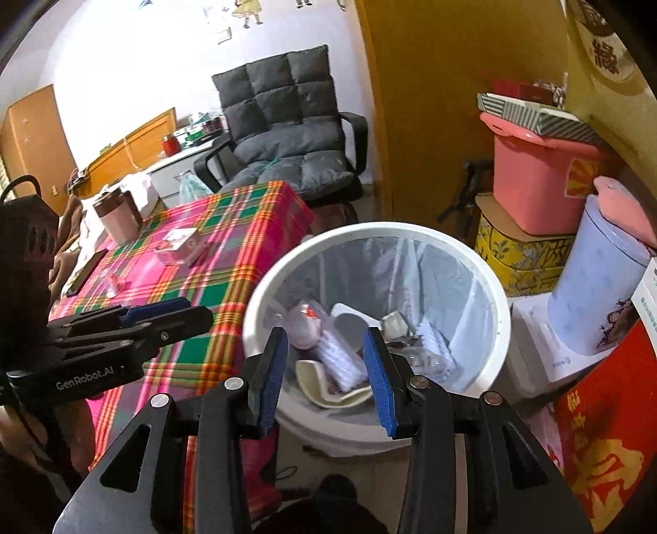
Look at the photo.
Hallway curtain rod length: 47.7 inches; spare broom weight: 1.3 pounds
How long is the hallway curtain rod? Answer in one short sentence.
The hallway curtain rod is 47.7 inches long.
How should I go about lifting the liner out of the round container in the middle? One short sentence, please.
Gather the top edges of the plastic liner together and lift it straight up so nothing spills out.
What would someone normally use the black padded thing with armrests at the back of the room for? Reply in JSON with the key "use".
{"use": "sitting on"}
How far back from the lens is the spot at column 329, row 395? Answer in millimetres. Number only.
177
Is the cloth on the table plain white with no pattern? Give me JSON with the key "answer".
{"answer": "no"}
